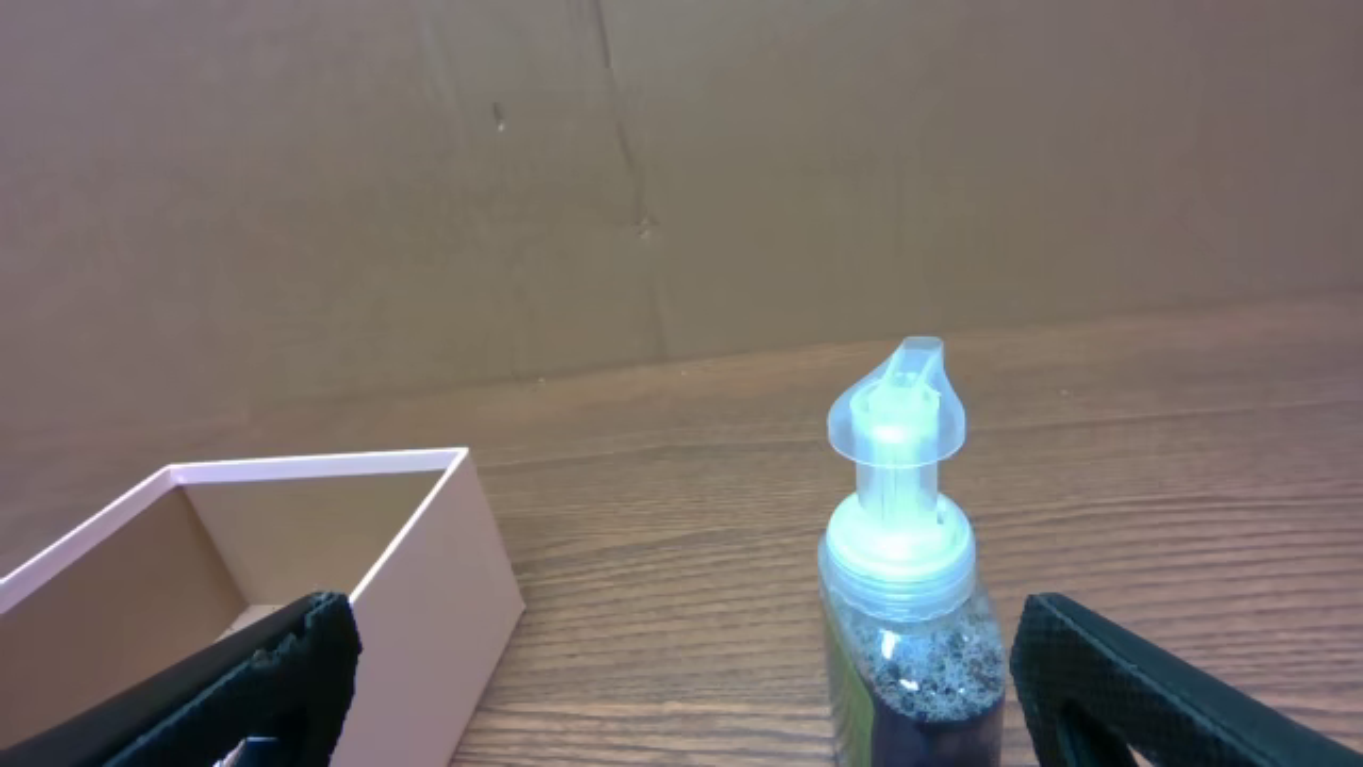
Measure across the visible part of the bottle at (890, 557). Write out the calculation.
True size ≈ 4.4 cm
Opposite edges: (820, 564), (973, 550)
Size in the image = √((973 - 820)² + (564 - 550)²) = 154 px
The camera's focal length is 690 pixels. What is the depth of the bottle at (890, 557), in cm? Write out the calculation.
Depth = focal length · true size / size in the image = 690 · 4.4 / 154 = 19.7 cm
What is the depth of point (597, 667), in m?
0.331
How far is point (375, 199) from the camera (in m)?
0.602
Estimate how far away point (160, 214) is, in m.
0.631
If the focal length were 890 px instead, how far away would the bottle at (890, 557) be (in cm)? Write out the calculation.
Depth = focal length · true size / size in the image = 890 · 4.4 / 154 = 25.4 cm
